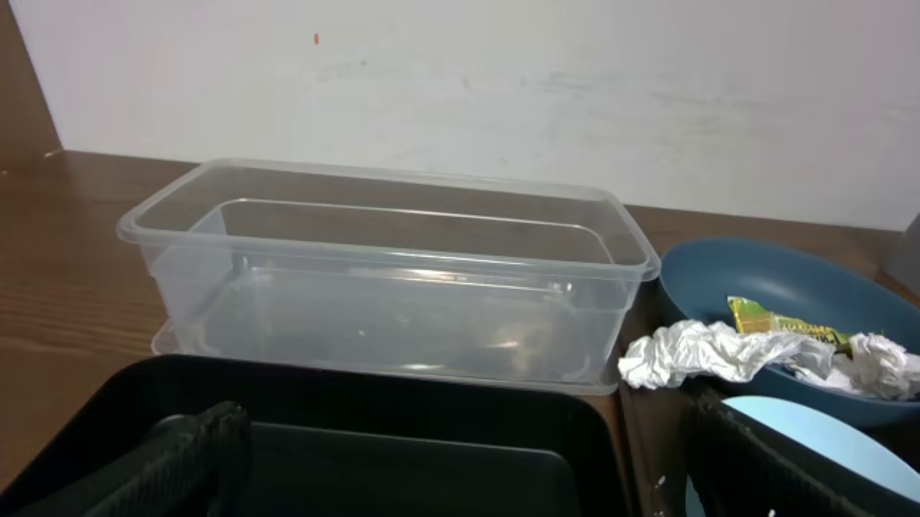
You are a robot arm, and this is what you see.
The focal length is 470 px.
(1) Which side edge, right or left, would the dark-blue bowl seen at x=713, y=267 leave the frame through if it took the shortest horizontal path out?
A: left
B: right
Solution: B
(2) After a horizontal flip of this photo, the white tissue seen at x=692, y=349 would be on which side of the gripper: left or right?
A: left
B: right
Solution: A
